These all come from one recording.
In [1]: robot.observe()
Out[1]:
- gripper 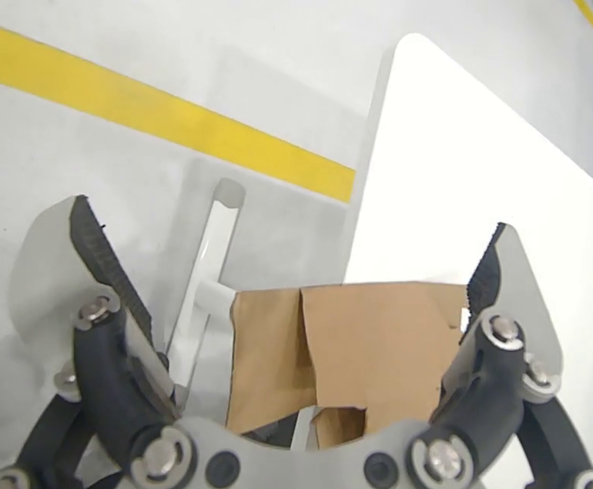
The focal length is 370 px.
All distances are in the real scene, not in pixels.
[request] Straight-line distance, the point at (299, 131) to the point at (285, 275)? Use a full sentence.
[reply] The point at (299, 131) and the point at (285, 275) sit about 37.2 centimeters from each other.
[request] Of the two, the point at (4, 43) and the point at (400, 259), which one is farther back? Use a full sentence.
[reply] Looking at the point at (4, 43) and the point at (400, 259), the one further back is the point at (4, 43).
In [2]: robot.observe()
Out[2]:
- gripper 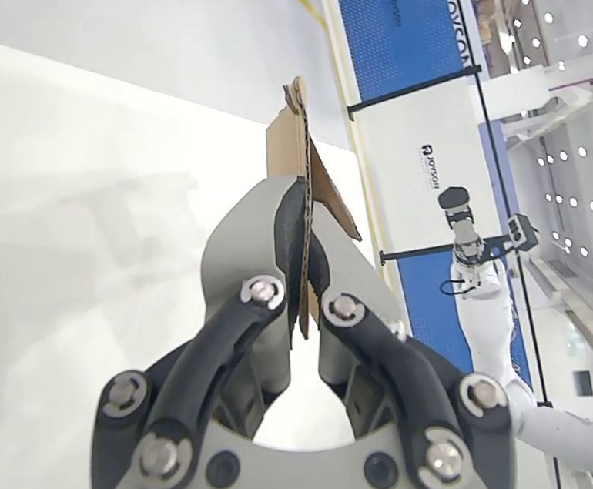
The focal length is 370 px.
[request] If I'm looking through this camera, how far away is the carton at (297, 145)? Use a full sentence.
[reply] Relative to the camera, the carton at (297, 145) sits at a depth of 14.2 centimeters.
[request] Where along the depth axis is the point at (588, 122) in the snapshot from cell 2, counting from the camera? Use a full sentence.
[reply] The camera sees the point at (588, 122) in the snapshot from cell 2 at a depth of 546.0 centimeters.
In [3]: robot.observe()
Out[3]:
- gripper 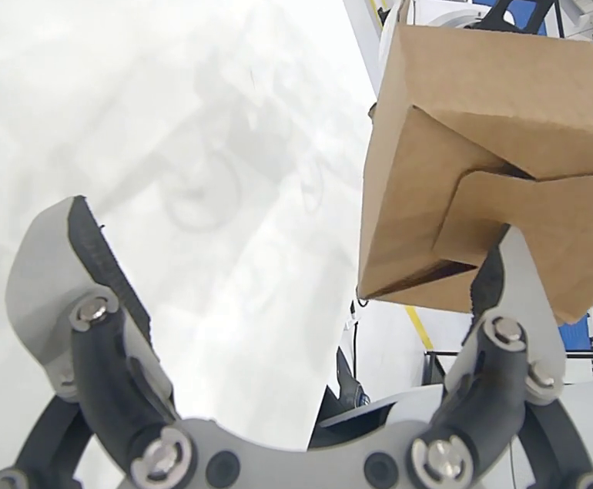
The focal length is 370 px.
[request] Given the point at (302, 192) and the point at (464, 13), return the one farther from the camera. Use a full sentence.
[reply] Comparing the point at (302, 192) with the point at (464, 13), the object at greater depth is the point at (302, 192).
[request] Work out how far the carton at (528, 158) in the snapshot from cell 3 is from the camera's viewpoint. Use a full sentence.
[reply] Looking through the camera, the carton at (528, 158) in the snapshot from cell 3 is about 8.9 centimeters away.
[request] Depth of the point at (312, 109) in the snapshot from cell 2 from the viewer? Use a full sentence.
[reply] By my estimate, the point at (312, 109) in the snapshot from cell 2 is 250.1 centimeters from the camera.
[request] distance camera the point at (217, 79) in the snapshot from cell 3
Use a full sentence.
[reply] The range from the camera to the point at (217, 79) in the snapshot from cell 3 is 30.7 centimeters.
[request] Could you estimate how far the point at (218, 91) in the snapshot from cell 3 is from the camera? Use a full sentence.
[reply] Measured from the camera, the point at (218, 91) in the snapshot from cell 3 is 30.9 centimeters away.
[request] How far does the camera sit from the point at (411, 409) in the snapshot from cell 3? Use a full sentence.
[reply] The camera sees the point at (411, 409) in the snapshot from cell 3 at a depth of 54.1 centimeters.
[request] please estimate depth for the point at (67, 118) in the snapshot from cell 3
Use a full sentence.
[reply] The point at (67, 118) in the snapshot from cell 3 is at a depth of 20.1 centimeters.
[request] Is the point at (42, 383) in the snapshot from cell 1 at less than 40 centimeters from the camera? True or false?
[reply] false
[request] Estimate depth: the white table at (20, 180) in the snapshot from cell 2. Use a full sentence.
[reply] The depth at the white table at (20, 180) in the snapshot from cell 2 is 22.1 centimeters.
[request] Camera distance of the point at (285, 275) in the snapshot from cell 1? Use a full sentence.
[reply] The point at (285, 275) in the snapshot from cell 1 appears at a camera distance of 94.1 centimeters.
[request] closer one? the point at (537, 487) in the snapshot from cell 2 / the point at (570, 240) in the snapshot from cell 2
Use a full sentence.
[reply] Looking at the point at (537, 487) in the snapshot from cell 2 and the point at (570, 240) in the snapshot from cell 2, the camera sits closer to the point at (537, 487) in the snapshot from cell 2.
